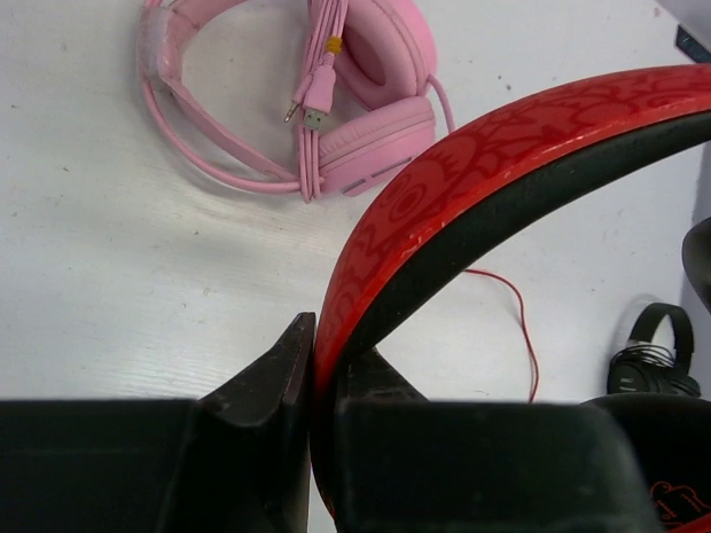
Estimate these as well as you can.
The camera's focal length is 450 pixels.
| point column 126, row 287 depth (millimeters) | 323 |
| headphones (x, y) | column 494, row 156 |
